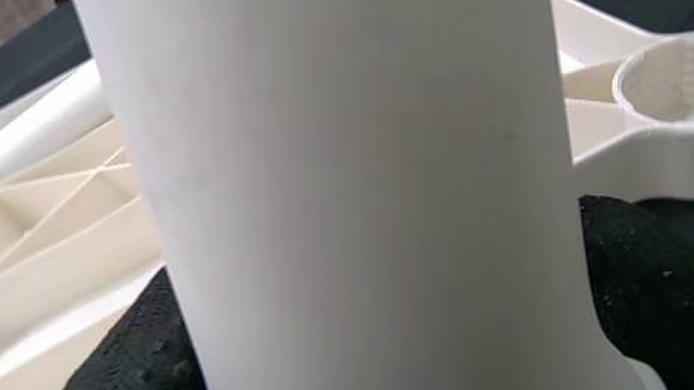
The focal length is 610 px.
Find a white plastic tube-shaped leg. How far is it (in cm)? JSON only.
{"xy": [317, 17], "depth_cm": 5.7}
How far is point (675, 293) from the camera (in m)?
0.07
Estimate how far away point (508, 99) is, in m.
0.06
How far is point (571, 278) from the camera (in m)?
0.06
